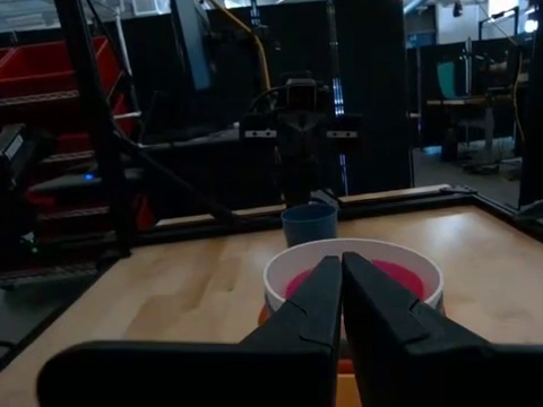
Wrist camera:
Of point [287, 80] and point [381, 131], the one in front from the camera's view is point [287, 80].
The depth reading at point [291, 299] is 0.08 m.
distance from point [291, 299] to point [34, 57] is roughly 2.56 m
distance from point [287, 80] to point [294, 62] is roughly 2.11 m
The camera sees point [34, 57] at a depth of 2.13 m.
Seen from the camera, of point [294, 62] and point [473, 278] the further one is point [294, 62].
